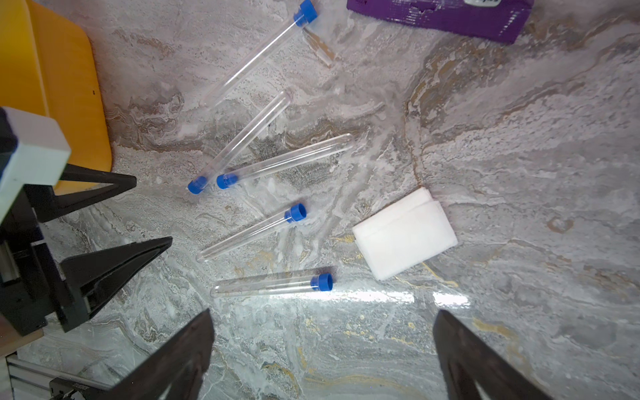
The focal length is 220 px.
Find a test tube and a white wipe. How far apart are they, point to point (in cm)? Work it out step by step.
Test tube: at (341, 143), depth ≈ 21.2 cm
White wipe: at (407, 234), depth ≈ 19.7 cm
Offset across the image ≈ 9.6 cm
Depth offset = 21.2 − 19.7 = 1.5 cm
Straight-line distance = √(offset across the image² + depth offset²) = √(9.6² + 1.5²) = 9.7 cm
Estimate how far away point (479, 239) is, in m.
0.187
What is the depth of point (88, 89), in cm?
31.3
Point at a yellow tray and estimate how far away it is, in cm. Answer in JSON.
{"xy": [54, 45], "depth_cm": 29.0}
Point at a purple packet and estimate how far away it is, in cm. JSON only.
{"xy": [494, 20], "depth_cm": 16.2}
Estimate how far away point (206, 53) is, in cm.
26.5
